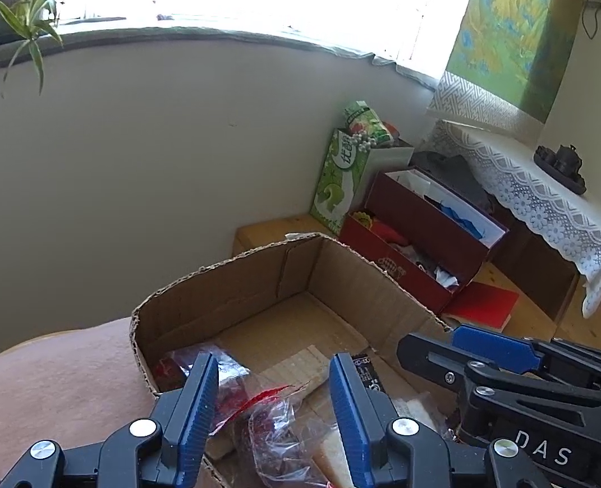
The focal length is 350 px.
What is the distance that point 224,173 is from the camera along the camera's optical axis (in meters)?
0.670

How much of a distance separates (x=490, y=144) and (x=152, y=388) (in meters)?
1.082

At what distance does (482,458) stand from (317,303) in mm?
227

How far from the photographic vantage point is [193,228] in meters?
0.700

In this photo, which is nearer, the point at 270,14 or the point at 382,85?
the point at 382,85

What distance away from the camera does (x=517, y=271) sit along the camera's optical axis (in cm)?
116.7

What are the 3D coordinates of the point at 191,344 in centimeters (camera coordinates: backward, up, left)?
(-22.3, -6.9, 7.6)

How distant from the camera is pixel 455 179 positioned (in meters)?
0.927

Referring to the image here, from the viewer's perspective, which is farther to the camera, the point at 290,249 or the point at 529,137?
the point at 529,137

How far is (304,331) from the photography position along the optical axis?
0.861 feet

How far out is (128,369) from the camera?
0.201m

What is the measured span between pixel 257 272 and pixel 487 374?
0.172m

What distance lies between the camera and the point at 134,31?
400 millimetres

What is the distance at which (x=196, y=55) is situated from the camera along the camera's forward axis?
48.9cm

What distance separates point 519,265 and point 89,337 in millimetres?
1395

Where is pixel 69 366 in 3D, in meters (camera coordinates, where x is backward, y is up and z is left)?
(-0.186, -0.081, 0.157)

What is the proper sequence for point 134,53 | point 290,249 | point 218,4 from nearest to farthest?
point 290,249
point 134,53
point 218,4
